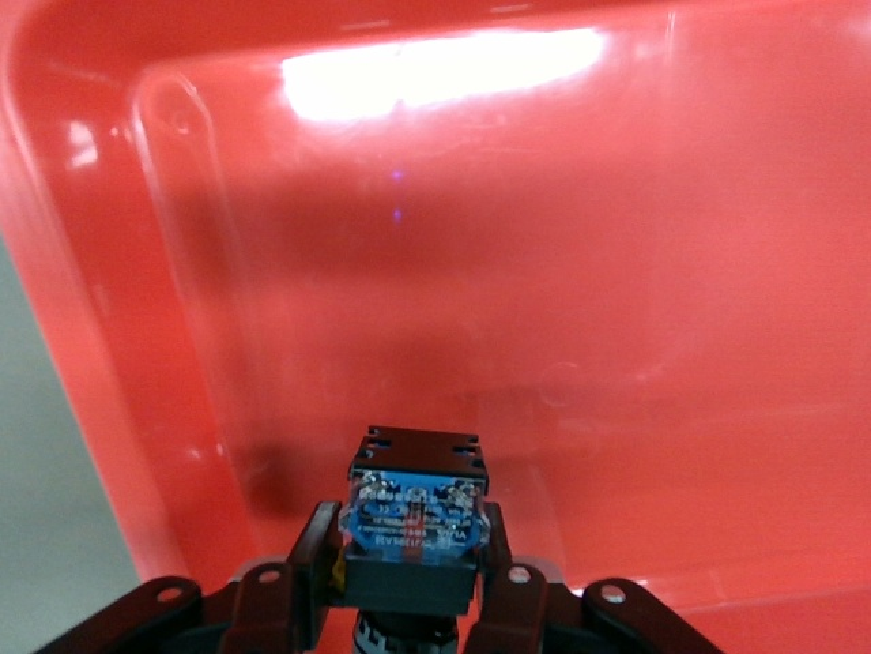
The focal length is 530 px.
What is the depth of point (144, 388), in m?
0.14
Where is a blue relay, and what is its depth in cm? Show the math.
Location: (418, 483)
Edges: (352, 491), (482, 502)
Apparent span = √((482 − 352)² + (502 − 491)²) = 130 px
True span ≈ 3.2 cm
Distance = focal length × true span ÷ apparent span = 530 × 3.2 ÷ 130 = 13.0 cm
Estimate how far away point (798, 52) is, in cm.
14.6
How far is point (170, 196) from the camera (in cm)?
14.9
